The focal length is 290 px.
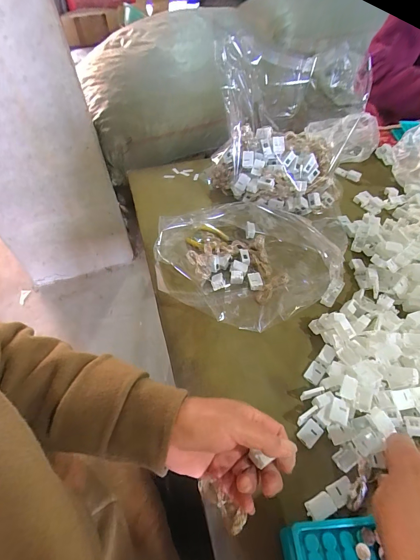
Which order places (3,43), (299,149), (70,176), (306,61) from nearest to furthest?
(306,61)
(299,149)
(3,43)
(70,176)

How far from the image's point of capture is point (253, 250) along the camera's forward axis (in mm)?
487

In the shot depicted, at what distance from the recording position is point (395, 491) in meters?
0.232

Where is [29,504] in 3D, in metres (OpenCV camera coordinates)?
(-0.105, 0.132, 0.171)

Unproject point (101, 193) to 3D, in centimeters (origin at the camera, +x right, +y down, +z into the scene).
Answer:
(-39.5, -31.8, 106.7)

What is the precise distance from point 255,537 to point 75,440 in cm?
19.6

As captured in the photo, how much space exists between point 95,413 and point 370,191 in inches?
24.81

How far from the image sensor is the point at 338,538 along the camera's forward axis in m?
0.258

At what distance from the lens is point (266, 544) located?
279 millimetres

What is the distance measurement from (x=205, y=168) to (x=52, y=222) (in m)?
0.746

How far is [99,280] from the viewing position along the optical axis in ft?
4.303

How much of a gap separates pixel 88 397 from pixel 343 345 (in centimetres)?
30.0

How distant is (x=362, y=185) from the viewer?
1.999ft

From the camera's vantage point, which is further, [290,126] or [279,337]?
[290,126]

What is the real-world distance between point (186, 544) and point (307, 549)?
0.857 feet

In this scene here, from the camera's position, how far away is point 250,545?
277mm

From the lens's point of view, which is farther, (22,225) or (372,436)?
(22,225)

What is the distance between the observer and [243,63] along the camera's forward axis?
47.2 cm

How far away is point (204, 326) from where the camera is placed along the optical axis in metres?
0.409

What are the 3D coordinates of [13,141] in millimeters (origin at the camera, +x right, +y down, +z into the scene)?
(-553, -391, 823)

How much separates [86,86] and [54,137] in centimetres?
53.0

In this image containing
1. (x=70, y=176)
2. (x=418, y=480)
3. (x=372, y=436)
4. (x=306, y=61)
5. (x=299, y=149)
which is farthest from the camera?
(x=70, y=176)

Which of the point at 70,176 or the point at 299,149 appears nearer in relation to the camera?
the point at 299,149
